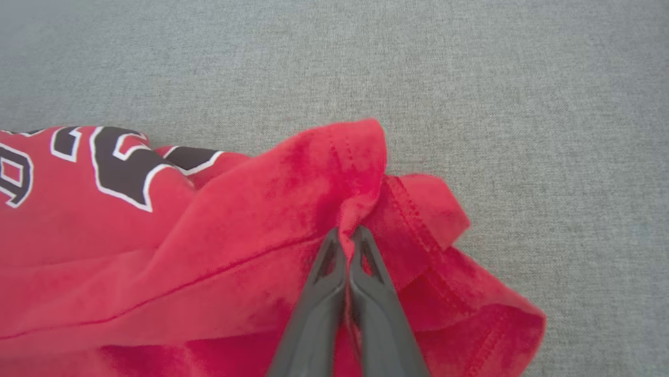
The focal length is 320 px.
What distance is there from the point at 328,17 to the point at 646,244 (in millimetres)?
205

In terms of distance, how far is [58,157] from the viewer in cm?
16.0

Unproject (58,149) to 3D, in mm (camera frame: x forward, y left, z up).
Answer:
(161, 133, 18)

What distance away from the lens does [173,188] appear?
0.424 ft

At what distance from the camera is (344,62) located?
18.4 cm

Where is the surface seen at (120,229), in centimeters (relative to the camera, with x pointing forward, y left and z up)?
(14.1, 9.3, -1.8)

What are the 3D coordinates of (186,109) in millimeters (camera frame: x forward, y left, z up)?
(189, 83, 44)

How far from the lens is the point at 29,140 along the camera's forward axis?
0.561 feet

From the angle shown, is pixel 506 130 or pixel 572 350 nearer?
pixel 572 350

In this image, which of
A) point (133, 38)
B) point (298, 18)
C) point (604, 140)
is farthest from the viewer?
point (133, 38)

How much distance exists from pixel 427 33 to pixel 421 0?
0.097 ft

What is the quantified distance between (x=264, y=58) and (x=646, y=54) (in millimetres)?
208

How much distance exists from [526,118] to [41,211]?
23.9cm

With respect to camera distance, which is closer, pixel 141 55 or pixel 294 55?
pixel 294 55

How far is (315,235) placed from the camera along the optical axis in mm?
109

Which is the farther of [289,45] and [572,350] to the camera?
[289,45]

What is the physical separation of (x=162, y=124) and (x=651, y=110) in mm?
252

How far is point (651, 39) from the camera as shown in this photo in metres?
0.16

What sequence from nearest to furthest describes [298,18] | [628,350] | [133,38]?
[628,350]
[298,18]
[133,38]

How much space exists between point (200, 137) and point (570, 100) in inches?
7.43

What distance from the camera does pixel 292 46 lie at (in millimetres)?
198

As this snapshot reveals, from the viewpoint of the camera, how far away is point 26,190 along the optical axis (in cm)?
16.4

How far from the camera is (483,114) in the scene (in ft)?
0.50
